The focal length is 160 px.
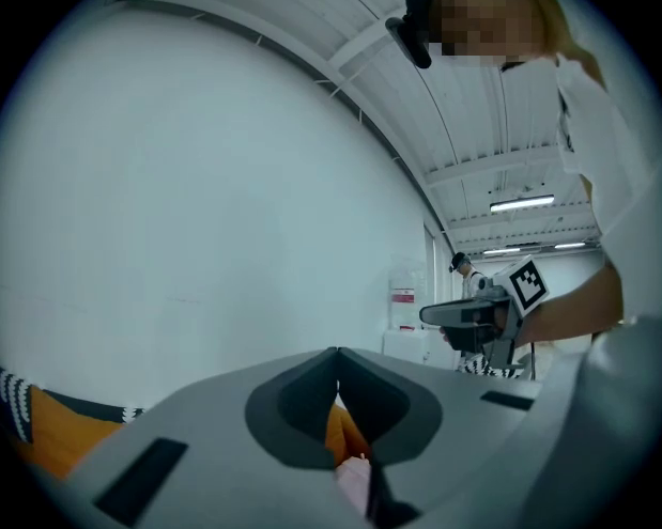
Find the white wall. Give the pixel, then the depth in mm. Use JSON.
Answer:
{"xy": [205, 208], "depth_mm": 464}

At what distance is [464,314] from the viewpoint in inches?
6.86

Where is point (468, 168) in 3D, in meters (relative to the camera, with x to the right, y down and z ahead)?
(1.769, -1.255, 1.512)

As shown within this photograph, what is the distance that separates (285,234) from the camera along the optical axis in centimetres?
67.3

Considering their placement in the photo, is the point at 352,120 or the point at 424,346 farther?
the point at 352,120

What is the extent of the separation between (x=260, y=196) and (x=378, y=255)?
2.854 feet

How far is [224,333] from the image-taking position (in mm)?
467

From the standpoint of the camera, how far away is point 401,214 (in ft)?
5.200

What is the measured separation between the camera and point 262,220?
60.8cm

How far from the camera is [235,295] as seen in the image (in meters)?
0.514

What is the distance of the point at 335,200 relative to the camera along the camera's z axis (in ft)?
2.982

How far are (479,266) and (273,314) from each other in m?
6.470

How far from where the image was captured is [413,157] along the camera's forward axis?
174.2 cm

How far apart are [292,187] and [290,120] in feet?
1.501

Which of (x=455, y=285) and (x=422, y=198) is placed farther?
(x=455, y=285)

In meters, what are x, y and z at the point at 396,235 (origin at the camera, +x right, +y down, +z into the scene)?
(0.605, -0.271, 1.426)

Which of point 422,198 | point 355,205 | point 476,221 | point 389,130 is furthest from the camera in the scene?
point 476,221

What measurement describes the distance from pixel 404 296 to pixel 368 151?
1290mm
